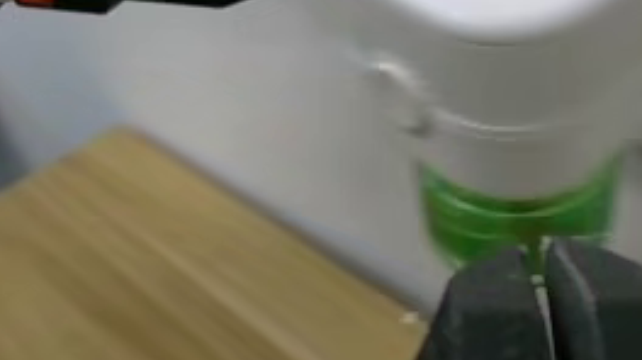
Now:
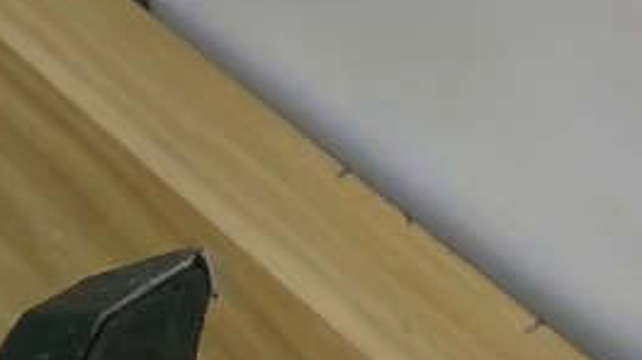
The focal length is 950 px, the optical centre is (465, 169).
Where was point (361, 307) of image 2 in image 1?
out of view
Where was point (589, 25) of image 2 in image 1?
out of view
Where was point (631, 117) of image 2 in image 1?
out of view
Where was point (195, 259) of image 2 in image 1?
on the gripper
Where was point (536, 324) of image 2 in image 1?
out of view
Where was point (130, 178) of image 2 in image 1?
out of view
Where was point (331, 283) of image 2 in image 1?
out of view
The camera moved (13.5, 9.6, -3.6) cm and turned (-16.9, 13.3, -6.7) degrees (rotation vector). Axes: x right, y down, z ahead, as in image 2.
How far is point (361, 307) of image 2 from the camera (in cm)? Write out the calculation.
Match in image 1: out of view, so can't triangulate
Depth ≈ 34.2 cm
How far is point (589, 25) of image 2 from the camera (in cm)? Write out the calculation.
Match in image 1: out of view, so can't triangulate
Depth ≈ 27.8 cm
